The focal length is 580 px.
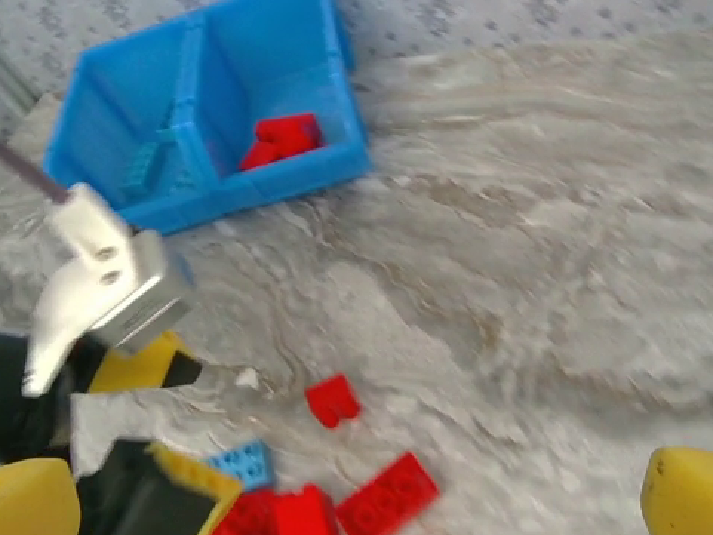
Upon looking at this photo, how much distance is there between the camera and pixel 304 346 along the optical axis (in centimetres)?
48.4

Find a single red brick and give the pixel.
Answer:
(332, 400)

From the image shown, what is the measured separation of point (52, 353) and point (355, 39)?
0.56 meters

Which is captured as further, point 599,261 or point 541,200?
point 541,200

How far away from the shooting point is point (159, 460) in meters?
0.23

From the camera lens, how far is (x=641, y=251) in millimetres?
446

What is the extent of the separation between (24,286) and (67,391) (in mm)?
459

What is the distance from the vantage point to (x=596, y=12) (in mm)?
591

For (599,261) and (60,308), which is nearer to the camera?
(60,308)

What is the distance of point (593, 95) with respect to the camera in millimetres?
552

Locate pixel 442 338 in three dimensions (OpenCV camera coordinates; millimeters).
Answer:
(67, 55, 452)

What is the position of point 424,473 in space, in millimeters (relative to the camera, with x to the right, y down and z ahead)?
(44, 134, 377)

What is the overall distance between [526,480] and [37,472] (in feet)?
1.15

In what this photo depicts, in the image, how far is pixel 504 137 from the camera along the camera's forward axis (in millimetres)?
553

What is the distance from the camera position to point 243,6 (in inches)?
24.86

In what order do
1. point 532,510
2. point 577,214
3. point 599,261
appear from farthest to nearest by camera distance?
point 577,214, point 599,261, point 532,510

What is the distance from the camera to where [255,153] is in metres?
0.59

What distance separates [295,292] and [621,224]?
0.914ft
